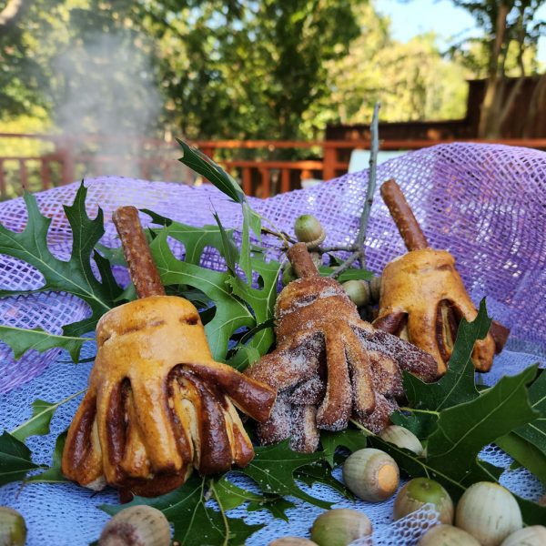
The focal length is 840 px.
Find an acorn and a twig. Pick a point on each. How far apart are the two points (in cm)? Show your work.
Acorn: pixel (136, 528), depth ≈ 27.7 cm
Twig: pixel (368, 202), depth ≈ 44.8 cm
Gap in the image plane ≈ 15.5 cm
Depth gap = 44.8 − 27.7 = 17.1 cm
Total distance = √(gap in the image plane² + depth gap²) = √(15.5² + 17.1²) = 23.1 cm
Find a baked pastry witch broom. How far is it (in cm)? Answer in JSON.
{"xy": [157, 392], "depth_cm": 30.0}
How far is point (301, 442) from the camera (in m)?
0.33
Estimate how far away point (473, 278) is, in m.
0.45
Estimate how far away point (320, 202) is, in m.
0.48
